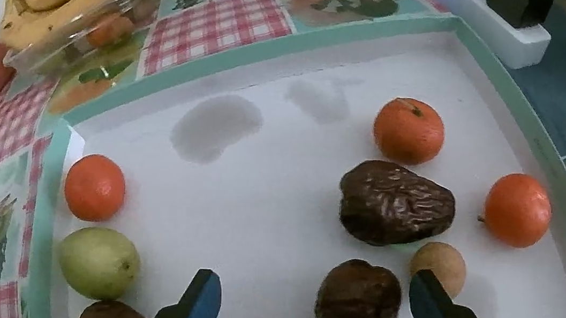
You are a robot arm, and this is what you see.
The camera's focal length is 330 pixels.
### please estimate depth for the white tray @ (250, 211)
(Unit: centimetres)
The white tray @ (250, 211) sits about 16.7 centimetres away.

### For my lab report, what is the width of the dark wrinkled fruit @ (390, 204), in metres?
roughly 0.034 metres

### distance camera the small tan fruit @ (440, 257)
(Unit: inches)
Roughly 5.0 inches.

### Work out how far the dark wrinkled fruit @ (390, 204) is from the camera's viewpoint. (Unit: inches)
5.2 inches from the camera.

